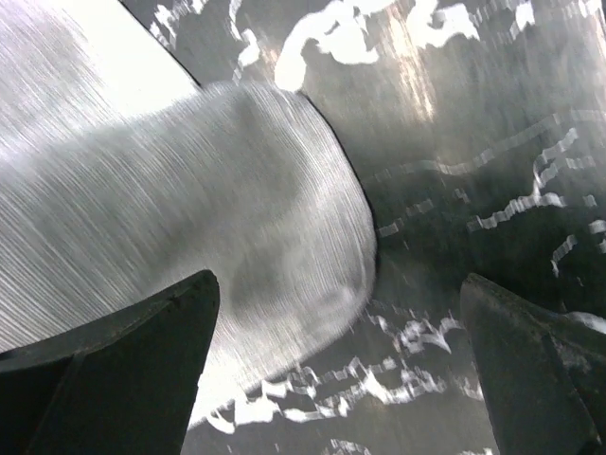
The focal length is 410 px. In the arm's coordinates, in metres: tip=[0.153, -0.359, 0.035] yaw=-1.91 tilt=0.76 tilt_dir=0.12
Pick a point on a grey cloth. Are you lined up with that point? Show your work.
Grey cloth: at (120, 193)
Going straight down, the gripper lands at: (360, 264)
Error right in the picture ≈ -0.086 m
Error up in the picture ≈ 0.029 m
Picture right, in the arm's axes = (cos(yaw), sin(yaw)) = (cos(-1.91), sin(-1.91)) = (-0.333, -0.943)
Picture up, in the arm's axes = (-sin(yaw), cos(yaw)) = (0.943, -0.333)
Move = error right · picture right + error up · picture up = -0.086 · (-0.333, -0.943) + 0.029 · (0.943, -0.333) = (0.056, 0.071) m
Goal = tip + move = (0.153, -0.359) + (0.056, 0.071) = (0.209, -0.288) m
Length of the move = √(0.056² + 0.071²) = 0.090 m
Lined up (within 0.02 m)? 0.090 ≥ 0.02, so no
